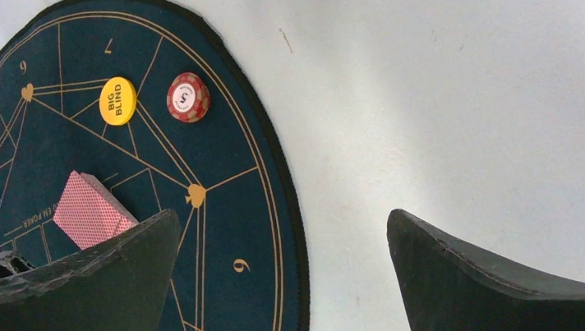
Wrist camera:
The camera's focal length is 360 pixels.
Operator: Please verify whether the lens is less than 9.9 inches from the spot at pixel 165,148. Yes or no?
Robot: no
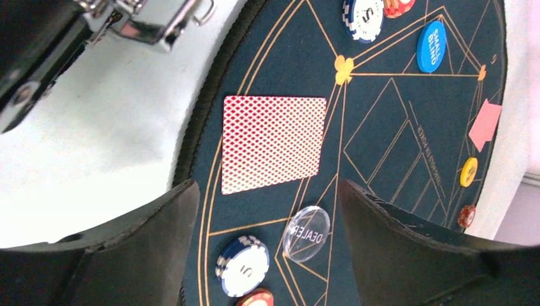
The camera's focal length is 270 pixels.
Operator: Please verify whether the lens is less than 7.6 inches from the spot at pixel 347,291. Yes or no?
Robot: no
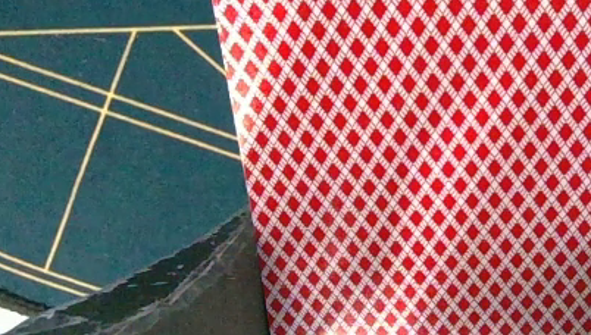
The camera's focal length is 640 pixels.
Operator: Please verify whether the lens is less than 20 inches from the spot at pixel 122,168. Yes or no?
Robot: yes
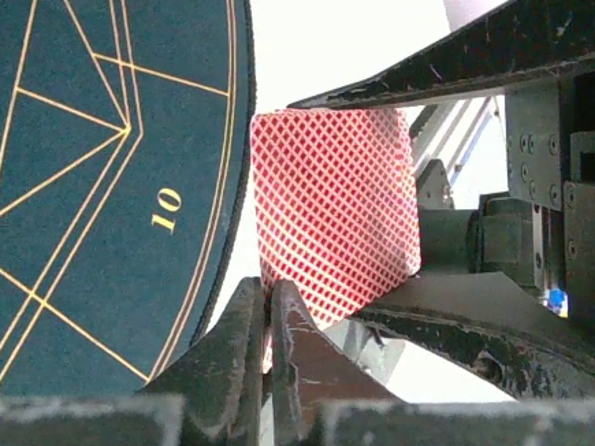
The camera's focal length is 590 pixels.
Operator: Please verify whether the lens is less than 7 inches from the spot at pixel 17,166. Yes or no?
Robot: no
